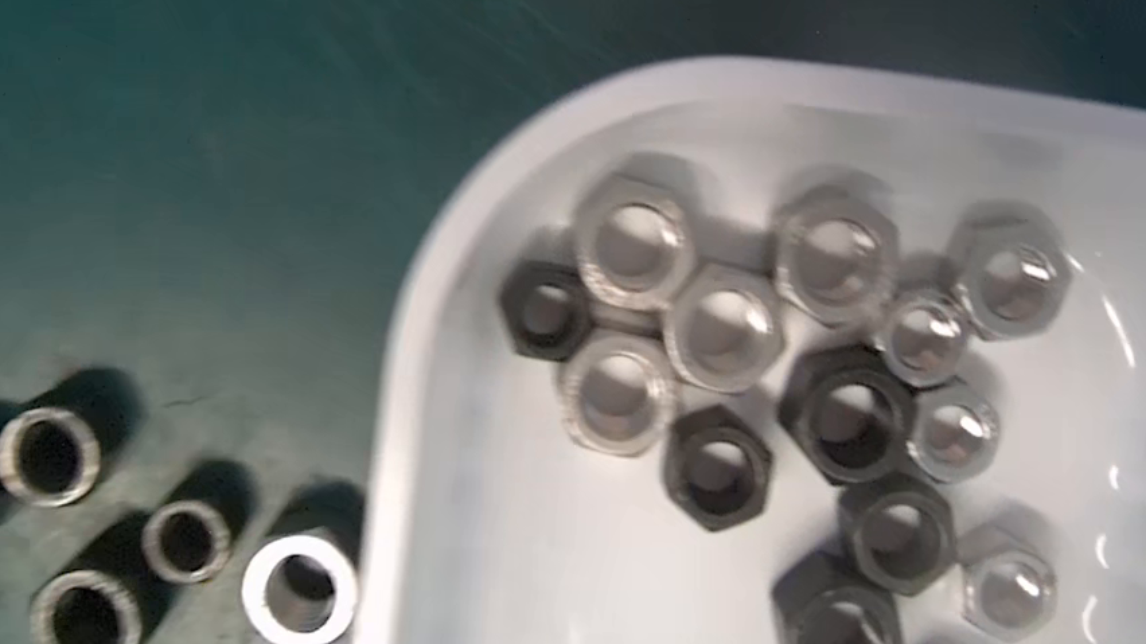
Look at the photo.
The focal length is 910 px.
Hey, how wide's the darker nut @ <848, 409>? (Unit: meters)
approx. 0.028 meters
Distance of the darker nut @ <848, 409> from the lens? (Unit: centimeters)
approx. 19.0 centimeters
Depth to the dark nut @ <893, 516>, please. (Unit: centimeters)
approx. 19.4 centimeters
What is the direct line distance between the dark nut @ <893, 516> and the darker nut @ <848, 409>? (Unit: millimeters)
approx. 26 millimeters
